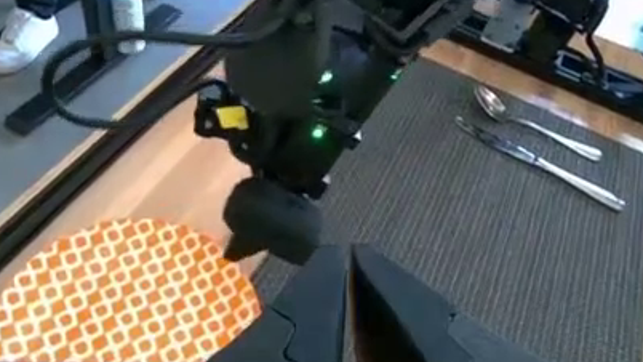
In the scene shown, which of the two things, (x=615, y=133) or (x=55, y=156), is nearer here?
(x=615, y=133)

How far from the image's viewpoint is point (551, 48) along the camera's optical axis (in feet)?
2.428

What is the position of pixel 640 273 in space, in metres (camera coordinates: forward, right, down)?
(0.576, 0.348, 0.101)

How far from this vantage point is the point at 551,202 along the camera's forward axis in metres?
0.613

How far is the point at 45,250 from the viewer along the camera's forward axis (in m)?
0.442

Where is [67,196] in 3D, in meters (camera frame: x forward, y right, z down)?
(0.481, -0.242, 0.014)

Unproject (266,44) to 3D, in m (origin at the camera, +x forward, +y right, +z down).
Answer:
(0.293, -0.032, -0.078)

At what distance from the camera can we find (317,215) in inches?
13.43

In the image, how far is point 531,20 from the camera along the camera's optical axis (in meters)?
0.793

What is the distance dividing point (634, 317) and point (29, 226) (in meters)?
0.595

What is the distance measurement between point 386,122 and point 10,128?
4.085ft

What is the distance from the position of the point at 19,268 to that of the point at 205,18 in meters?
1.642

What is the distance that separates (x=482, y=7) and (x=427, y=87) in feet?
0.759

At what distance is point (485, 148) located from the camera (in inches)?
25.59

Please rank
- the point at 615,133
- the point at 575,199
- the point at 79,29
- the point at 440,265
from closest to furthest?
the point at 440,265, the point at 575,199, the point at 615,133, the point at 79,29

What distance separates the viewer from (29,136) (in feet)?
4.692

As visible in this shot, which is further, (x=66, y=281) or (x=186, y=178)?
(x=186, y=178)

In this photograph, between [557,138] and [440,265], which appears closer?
[440,265]

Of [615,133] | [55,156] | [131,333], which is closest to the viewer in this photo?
[131,333]

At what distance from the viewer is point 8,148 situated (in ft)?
4.580

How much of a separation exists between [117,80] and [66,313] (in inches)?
52.94

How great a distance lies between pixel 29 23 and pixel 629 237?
1659 mm

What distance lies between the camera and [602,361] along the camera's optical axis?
1.626 ft
